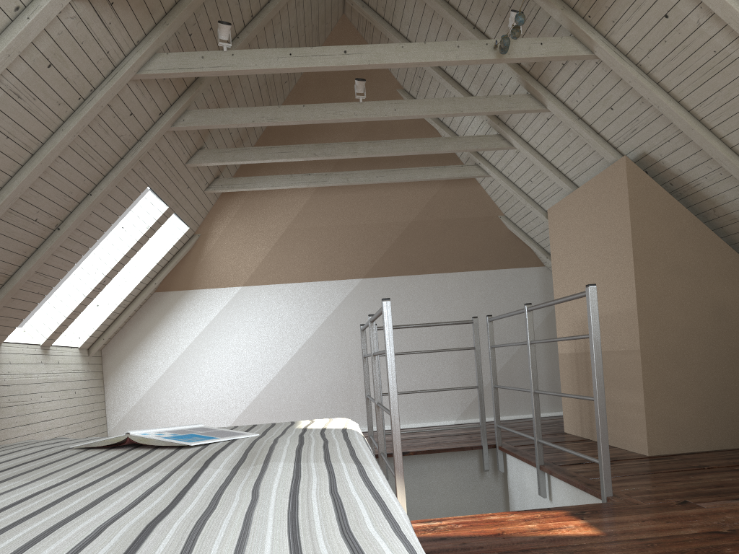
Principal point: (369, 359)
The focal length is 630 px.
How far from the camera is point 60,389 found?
437 centimetres

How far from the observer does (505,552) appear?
1865 mm

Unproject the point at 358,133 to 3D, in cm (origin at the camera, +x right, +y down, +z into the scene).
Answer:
(-8, -166, 466)

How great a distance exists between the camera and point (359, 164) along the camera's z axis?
15.7ft

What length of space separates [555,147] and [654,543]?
2.65 metres

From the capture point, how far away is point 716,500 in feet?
7.42

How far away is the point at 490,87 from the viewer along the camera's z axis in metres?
3.71

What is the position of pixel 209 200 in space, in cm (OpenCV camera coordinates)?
(-119, -118, 471)

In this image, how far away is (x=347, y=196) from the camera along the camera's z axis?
4.94 m

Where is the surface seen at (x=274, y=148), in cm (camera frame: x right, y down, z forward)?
(-59, -130, 392)

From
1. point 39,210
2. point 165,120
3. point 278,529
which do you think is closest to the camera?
point 278,529

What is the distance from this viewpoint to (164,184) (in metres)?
3.84

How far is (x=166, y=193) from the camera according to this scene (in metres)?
3.97

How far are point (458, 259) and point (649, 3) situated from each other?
2.98 metres

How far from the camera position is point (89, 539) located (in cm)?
54

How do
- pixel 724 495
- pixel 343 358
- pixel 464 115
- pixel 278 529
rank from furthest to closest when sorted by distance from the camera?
pixel 343 358 → pixel 464 115 → pixel 724 495 → pixel 278 529

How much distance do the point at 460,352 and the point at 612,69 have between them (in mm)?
2894

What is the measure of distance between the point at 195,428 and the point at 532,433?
3.48 metres

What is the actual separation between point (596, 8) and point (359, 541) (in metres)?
2.84

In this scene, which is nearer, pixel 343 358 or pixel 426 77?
pixel 426 77

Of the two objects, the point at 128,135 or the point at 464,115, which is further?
the point at 464,115

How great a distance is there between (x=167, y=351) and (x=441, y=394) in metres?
2.32
